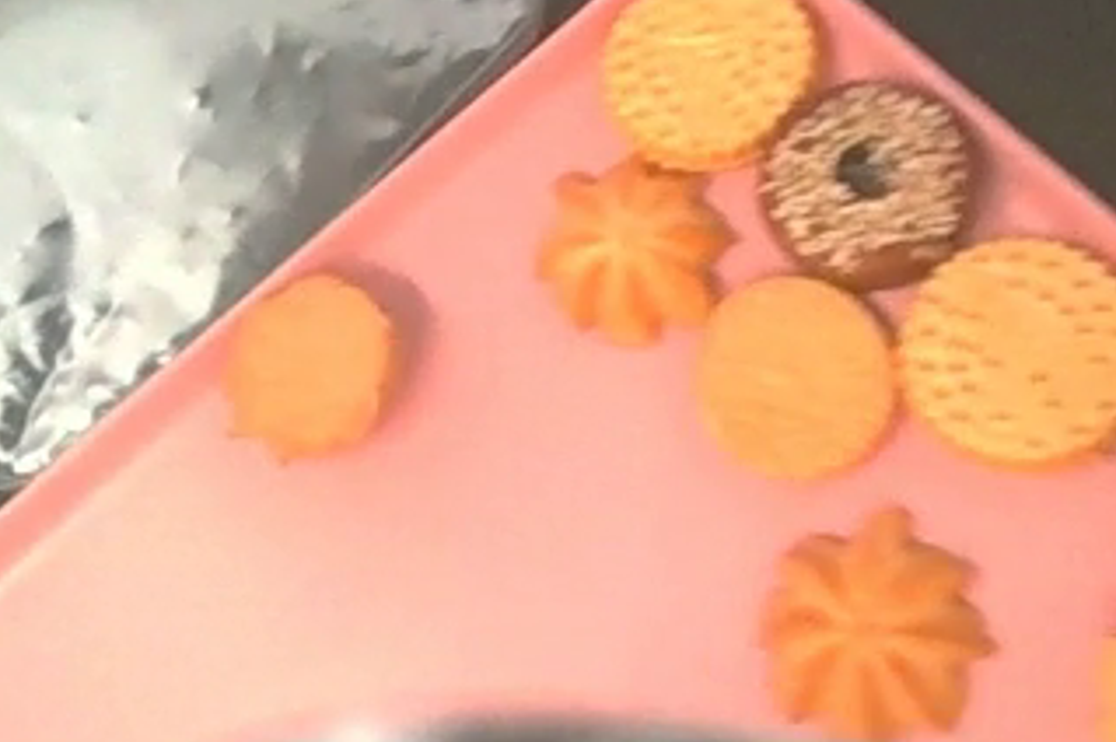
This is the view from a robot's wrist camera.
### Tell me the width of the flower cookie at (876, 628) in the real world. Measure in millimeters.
40 millimeters.

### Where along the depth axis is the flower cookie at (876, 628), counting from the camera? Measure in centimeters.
27.9 centimeters.

